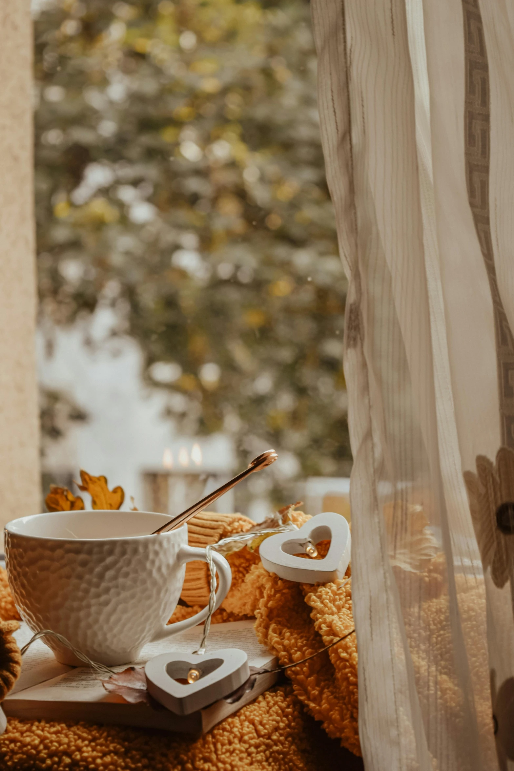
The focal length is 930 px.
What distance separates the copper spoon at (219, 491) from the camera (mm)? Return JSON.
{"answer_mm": 582}
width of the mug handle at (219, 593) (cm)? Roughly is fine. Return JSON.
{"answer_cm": 4}
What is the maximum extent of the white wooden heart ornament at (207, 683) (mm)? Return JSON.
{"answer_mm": 56}
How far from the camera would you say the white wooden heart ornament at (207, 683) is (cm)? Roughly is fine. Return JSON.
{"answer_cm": 50}
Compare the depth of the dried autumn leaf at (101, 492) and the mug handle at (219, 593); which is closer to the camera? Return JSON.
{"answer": "mug handle"}
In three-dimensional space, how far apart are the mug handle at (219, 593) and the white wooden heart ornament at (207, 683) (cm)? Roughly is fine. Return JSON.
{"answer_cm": 8}
